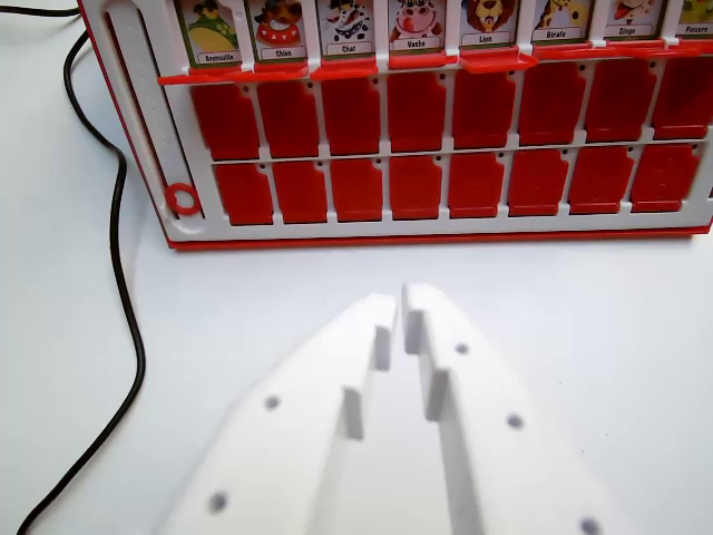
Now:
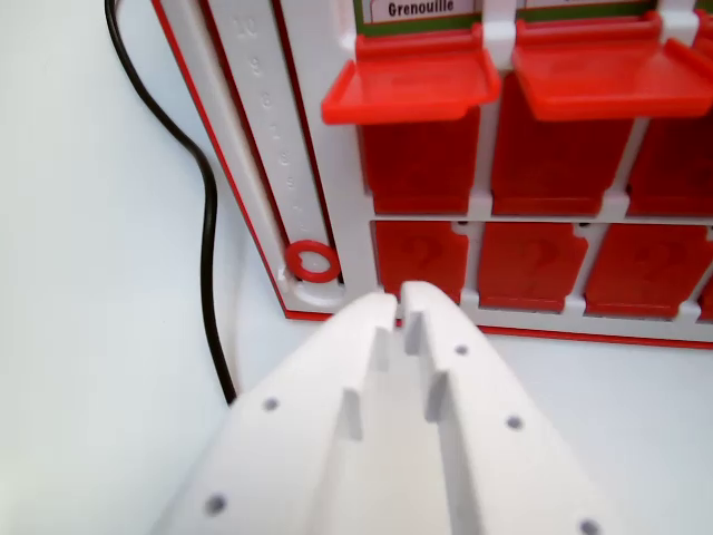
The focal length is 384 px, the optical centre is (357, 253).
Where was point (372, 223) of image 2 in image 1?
[213, 166]
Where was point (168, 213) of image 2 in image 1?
[93, 194]
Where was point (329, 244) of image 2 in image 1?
[191, 184]
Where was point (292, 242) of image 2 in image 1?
[169, 185]
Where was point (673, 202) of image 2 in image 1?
[349, 144]
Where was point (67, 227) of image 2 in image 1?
[14, 208]
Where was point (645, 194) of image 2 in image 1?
[335, 141]
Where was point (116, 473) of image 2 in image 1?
[30, 375]
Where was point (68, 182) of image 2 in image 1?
[20, 178]
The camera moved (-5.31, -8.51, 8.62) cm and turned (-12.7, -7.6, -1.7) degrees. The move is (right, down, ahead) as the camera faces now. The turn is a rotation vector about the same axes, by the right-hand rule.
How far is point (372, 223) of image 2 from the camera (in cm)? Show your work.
In image 1: (213, 166)
Lens distortion: small
With the camera's turn undone = (213, 166) rotated by (12.7, 7.6, 1.7) degrees = (264, 72)
Parallax in y = 72 − 223 = -151 px
Pixels from centre = 72 − 253 = -181 px
Depth = (focal length × move down − pixels from centre × move ahead) ÷ parallax = (384 × (-8.51) − (-181) × 8.62) ÷ (-151) = (-3267.84 − (-1560.22)) ÷ (-151) = -1707.62 ÷ (-151) = 11.3 cm
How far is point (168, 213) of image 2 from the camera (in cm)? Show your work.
In image 1: (93, 194)
Lens distortion: small
With the camera's turn undone = (93, 194) rotated by (12.7, 7.6, 1.7) degrees = (152, 104)
Parallax in y = 104 − 213 = -109 px
Pixels from centre = 104 − 253 = -149 px
Depth = (focal length × move down − pixels from centre × move ahead) ÷ parallax = (384 × (-8.51) − (-149) × 8.62) ÷ (-109) = (-3267.84 − (-1284.38)) ÷ (-109) = -1983.46 ÷ (-109) = 18.2 cm
